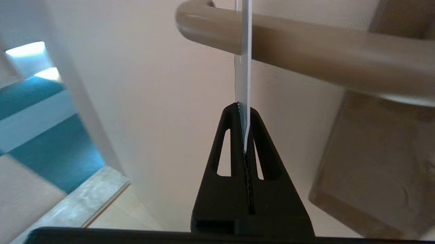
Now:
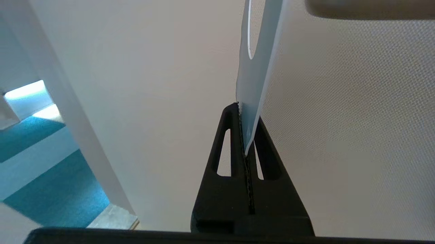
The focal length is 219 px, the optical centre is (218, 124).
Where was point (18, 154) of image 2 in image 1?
[21, 111]
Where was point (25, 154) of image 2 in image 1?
[28, 112]
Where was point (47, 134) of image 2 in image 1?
[49, 94]
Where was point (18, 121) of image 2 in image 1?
[21, 79]
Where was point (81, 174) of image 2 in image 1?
[80, 135]
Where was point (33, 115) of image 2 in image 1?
[36, 74]
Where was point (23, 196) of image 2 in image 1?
[26, 151]
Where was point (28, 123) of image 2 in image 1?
[31, 82]
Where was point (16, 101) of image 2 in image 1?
[19, 59]
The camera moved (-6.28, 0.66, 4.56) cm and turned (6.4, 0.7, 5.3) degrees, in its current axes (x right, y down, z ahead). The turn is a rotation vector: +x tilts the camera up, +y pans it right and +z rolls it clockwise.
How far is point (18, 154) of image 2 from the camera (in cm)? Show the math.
In image 1: (21, 111)
Lens distortion: small
With the camera's turn undone = (21, 111) rotated by (-6.4, -0.7, -5.3) degrees = (16, 154)
Parallax in x = 16 - 18 = -2 px, too small to triangulate
Estimated depth ≈ 183.7 cm
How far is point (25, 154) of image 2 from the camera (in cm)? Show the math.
In image 1: (28, 112)
Lens distortion: small
With the camera's turn undone = (28, 112) rotated by (-6.4, -0.7, -5.3) degrees = (23, 154)
Parallax in x = 23 - 25 = -2 px, too small to triangulate
Estimated depth ≈ 181.3 cm
